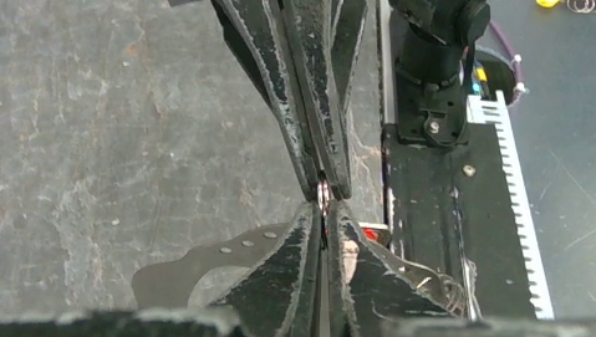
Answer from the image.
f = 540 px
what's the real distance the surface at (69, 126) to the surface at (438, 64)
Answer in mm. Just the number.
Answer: 355
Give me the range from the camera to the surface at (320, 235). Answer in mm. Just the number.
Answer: 119
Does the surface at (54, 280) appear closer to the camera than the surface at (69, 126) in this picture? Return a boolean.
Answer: true
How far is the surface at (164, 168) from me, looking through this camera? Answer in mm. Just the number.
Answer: 488
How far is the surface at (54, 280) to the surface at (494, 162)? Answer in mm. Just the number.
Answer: 389
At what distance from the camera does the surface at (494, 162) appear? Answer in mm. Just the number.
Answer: 497
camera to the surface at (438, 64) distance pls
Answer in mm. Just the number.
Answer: 513
